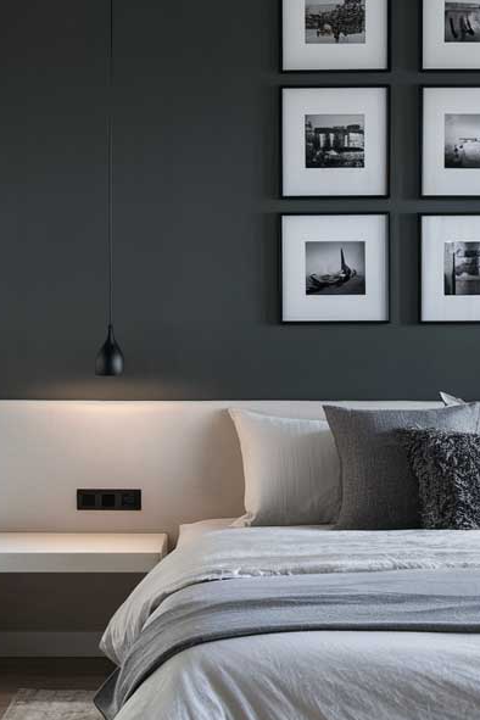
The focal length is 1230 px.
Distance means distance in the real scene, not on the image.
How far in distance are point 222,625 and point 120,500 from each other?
1.77 m

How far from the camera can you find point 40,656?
4409 mm

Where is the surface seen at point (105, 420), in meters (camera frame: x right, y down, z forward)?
(-0.47, 0.21, 4.33)

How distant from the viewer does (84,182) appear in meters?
4.40

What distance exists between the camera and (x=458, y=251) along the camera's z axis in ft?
14.5

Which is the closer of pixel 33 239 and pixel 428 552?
pixel 428 552

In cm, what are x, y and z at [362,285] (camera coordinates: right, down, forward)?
(44, -27, 442)

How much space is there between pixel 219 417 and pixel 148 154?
98cm

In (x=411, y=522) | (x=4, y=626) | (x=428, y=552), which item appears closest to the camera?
(x=428, y=552)

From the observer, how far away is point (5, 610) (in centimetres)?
441

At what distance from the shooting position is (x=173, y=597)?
9.63 feet

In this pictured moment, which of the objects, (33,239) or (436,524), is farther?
(33,239)

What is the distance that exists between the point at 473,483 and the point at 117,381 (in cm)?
140

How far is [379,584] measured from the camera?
9.34 feet

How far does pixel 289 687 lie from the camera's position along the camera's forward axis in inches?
95.4

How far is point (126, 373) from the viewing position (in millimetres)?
4416

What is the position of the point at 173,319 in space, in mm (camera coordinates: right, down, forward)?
(-238, -145, 4413)

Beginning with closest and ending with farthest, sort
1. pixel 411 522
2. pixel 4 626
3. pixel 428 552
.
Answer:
pixel 428 552 → pixel 411 522 → pixel 4 626

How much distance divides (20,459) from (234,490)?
0.76 m

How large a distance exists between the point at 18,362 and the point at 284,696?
2285 millimetres

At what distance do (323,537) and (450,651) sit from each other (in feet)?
3.38

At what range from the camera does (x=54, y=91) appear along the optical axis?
14.4 feet
